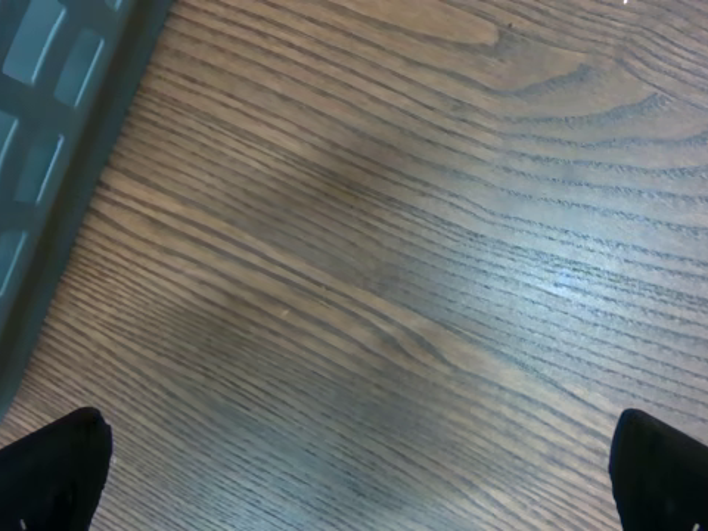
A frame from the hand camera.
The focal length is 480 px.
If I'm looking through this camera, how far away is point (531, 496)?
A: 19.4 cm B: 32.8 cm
A

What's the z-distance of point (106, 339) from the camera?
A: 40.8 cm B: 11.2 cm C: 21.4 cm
C

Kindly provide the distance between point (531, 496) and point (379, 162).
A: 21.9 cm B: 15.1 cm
B

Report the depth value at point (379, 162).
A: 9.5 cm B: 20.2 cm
B

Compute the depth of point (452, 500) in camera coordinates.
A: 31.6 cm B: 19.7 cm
B

